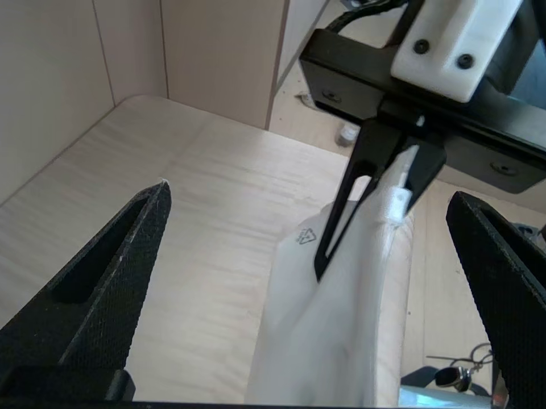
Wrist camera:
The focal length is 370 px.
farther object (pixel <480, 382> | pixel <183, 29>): pixel <480, 382>
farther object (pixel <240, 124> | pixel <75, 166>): pixel <240, 124>
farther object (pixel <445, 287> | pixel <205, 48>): pixel <445, 287>
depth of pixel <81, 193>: 33.2 cm
